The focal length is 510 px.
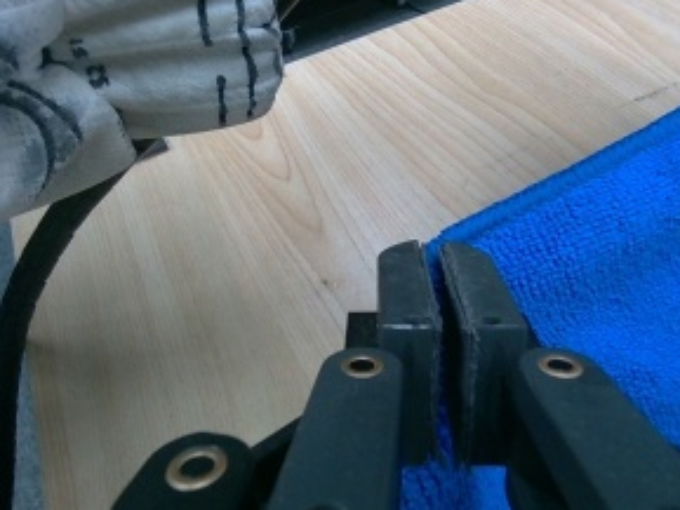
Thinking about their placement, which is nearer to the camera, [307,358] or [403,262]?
[403,262]

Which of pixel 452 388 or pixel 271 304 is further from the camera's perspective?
pixel 271 304

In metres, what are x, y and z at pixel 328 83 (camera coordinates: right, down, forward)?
(-0.006, -0.102, 0.305)

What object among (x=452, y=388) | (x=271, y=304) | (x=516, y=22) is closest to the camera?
(x=452, y=388)

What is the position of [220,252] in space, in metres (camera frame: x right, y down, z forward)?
(-0.053, -0.001, 0.234)

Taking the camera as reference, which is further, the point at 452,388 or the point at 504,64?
the point at 504,64

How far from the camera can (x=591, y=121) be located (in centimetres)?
25.2

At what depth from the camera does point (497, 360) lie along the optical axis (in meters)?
0.074

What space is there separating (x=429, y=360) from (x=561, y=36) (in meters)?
0.300

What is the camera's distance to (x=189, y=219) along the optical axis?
0.821 feet

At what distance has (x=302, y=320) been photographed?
0.205m

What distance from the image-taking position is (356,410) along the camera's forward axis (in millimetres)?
61

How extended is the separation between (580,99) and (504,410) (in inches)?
9.56

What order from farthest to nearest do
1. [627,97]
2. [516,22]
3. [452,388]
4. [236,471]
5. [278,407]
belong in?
[516,22] > [627,97] > [278,407] > [452,388] > [236,471]

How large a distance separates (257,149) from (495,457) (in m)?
0.228

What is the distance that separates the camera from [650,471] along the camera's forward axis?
48 millimetres

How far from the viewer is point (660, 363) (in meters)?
0.154

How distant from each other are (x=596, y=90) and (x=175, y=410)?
25.9 cm

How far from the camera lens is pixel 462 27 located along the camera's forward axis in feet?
1.067

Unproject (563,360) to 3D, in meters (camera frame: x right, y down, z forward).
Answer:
(0.031, 0.015, 0.068)

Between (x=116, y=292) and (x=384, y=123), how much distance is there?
156 millimetres

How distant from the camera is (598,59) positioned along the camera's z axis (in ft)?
0.932

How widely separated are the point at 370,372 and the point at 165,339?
0.160 m
